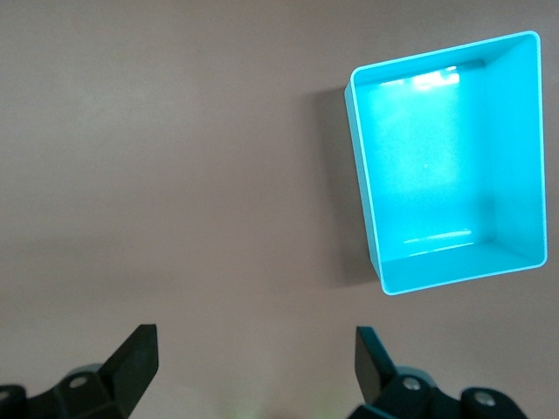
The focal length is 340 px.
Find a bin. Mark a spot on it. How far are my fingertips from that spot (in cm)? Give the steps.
Where the fingertips would meet: pixel (259, 333), depth ≈ 16.4 cm
Bin: pixel (438, 165), depth ≈ 55.4 cm
Ahead = object depth - fingertip depth = 55.4 - 16.4 = 39.0 cm
Right of the fingertips ≈ 26.8 cm
Down from the fingertips ≈ -13.5 cm
Distance = sqrt(ahead^2 + right^2 + down^2) = sqrt(39.0^2 + 26.8^2 + (-13.5)^2) = 49.2 cm
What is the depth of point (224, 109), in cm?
53.6
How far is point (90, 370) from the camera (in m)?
0.114
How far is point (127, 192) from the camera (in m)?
0.564
